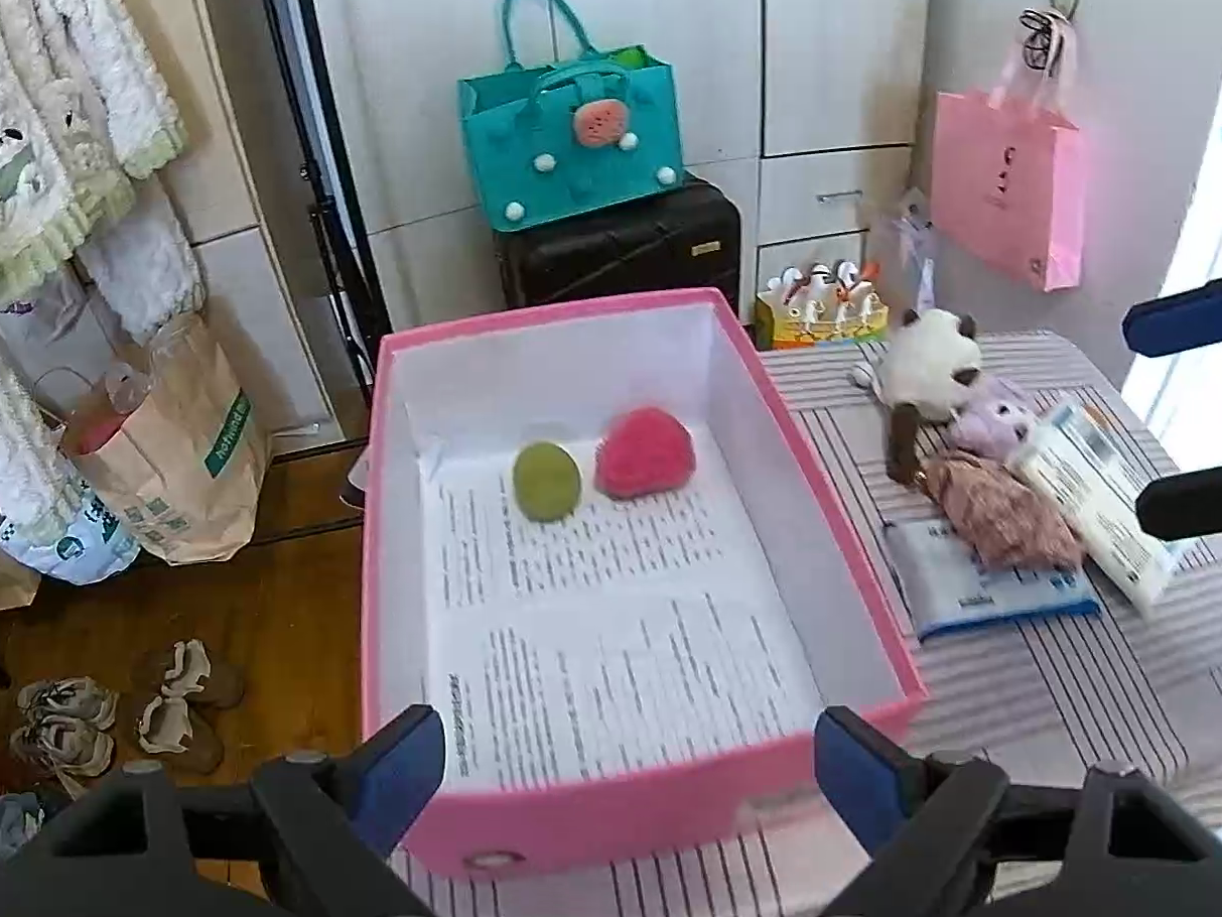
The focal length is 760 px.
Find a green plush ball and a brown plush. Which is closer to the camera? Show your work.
Green plush ball: pixel (545, 480), depth ≈ 44.4 cm
Brown plush: pixel (1001, 520), depth ≈ 39.3 cm
Compare the depths: 39.3 < 44.4
Closer: brown plush
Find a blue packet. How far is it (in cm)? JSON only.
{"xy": [986, 593], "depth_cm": 39.6}
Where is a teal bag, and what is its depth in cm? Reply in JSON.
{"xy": [568, 149], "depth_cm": 91.1}
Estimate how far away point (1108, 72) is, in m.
0.728
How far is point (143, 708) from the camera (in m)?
1.049
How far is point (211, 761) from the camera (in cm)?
103.3
